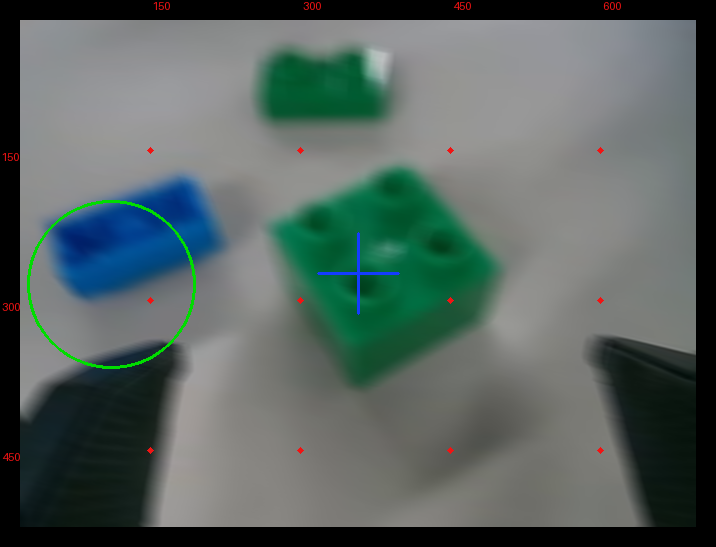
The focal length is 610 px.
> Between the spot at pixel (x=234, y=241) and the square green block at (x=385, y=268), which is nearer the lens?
Comparing the square green block at (x=385, y=268) with the spot at pixel (x=234, y=241), the nearer to the camera is the square green block at (x=385, y=268).
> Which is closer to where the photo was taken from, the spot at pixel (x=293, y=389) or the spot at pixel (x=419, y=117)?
Between the spot at pixel (x=293, y=389) and the spot at pixel (x=419, y=117), the one that comes first in depth is the spot at pixel (x=293, y=389).
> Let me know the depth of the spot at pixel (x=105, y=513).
The camera depth at the spot at pixel (x=105, y=513) is 7.0 cm.
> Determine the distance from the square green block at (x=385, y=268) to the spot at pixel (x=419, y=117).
In the real scene, the square green block at (x=385, y=268) and the spot at pixel (x=419, y=117) are separated by 6.9 cm, point to point.
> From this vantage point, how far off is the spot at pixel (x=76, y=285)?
Seen from the camera, the spot at pixel (x=76, y=285) lies at a depth of 13.4 cm.
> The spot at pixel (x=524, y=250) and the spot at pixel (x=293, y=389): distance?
In the real scene, the spot at pixel (x=524, y=250) and the spot at pixel (x=293, y=389) are separated by 6.1 cm, point to point.
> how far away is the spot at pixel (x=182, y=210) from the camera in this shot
The estimated depth of the spot at pixel (x=182, y=210) from the camera is 14.4 cm.
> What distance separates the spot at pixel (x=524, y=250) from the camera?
The image puts the spot at pixel (x=524, y=250) at a depth of 14.0 cm.
